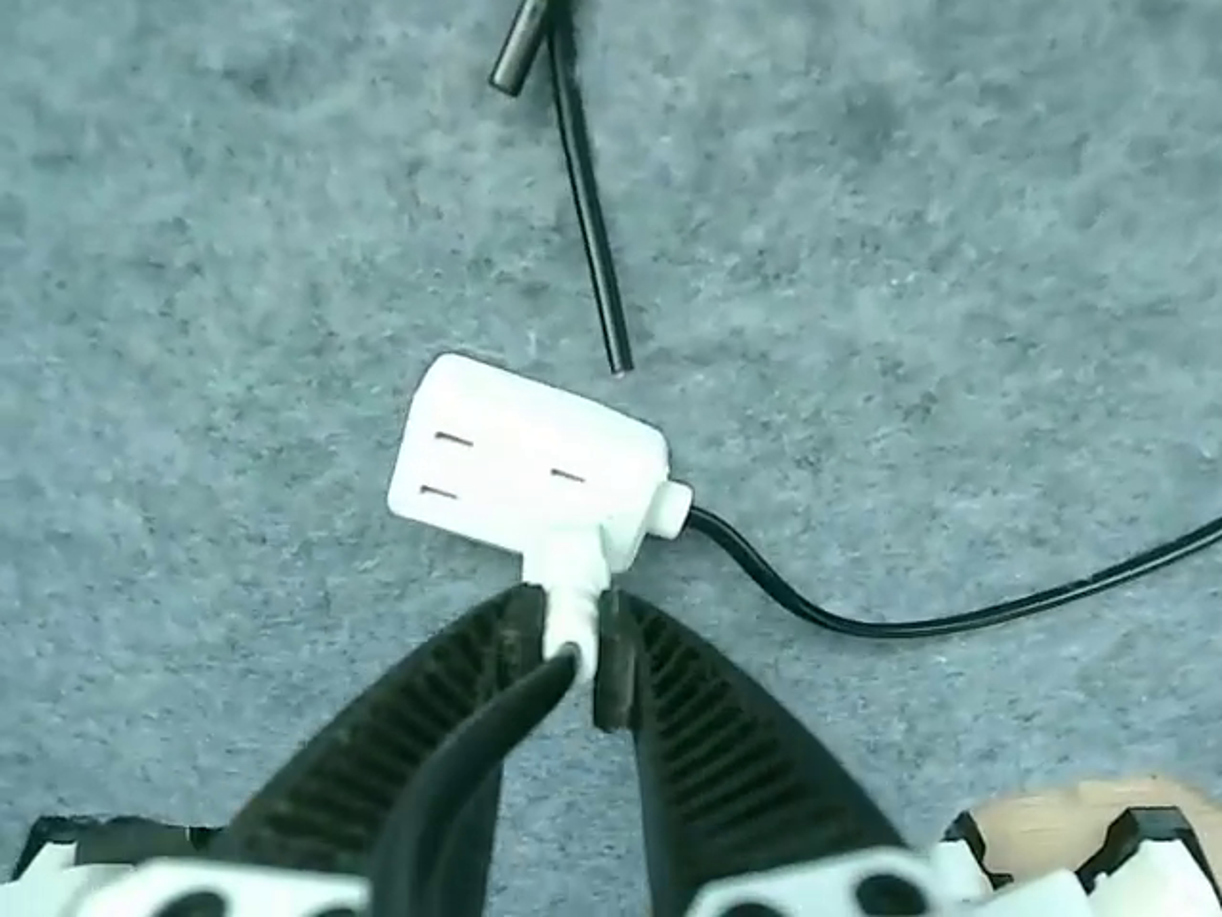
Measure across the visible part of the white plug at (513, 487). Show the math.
True span: about 4.9 cm
Opposite edges: (407, 422), (633, 561)
Span in the image = sqrt((633 - 407)^2 + (561 - 422)^2) = 265 px
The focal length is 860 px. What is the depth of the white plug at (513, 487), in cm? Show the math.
Distance = focal length * true span / span in the image = 860 * 4.9 / 265 = 15.9 cm
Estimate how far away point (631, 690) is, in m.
0.11
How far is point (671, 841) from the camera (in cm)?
8.5
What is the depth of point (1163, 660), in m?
0.20
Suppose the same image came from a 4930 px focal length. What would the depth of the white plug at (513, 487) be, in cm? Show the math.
Distance = focal length * true span / span in the image = 4930 * 4.9 / 265 = 91.2 cm
